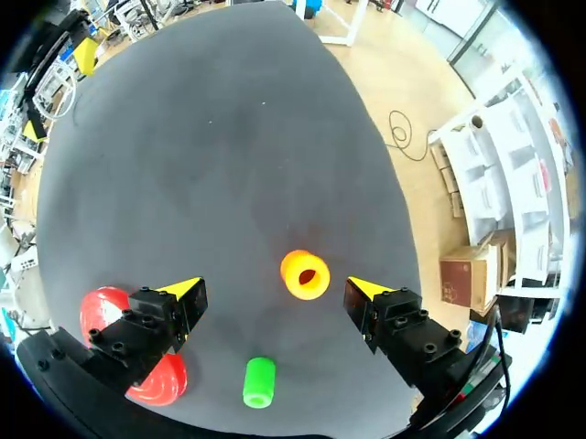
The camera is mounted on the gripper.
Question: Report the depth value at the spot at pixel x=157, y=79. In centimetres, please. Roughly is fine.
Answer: About 19 cm.

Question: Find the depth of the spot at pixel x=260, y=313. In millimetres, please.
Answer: It's about 155 mm away.

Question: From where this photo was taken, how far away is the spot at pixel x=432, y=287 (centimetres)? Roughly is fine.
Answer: It's 93 cm away.

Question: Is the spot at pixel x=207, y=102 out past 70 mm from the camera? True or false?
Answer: True

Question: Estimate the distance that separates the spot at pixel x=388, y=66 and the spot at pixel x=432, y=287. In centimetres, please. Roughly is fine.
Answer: Roughly 180 cm.

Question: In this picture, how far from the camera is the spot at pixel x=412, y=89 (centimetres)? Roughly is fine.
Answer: Close to 110 cm.

